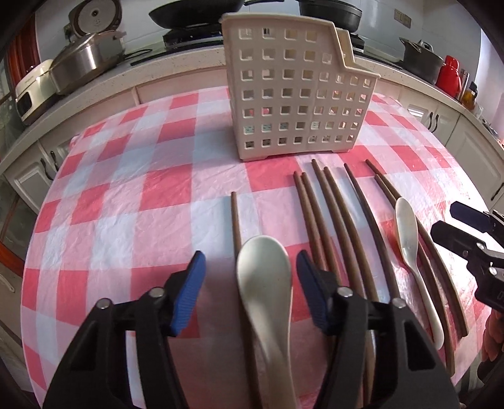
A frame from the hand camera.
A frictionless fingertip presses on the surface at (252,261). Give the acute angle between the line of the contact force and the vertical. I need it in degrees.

around 19°

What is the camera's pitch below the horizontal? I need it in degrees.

around 53°

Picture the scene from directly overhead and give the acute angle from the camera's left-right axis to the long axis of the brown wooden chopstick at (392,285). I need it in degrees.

around 71°

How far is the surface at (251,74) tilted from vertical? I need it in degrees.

around 1°

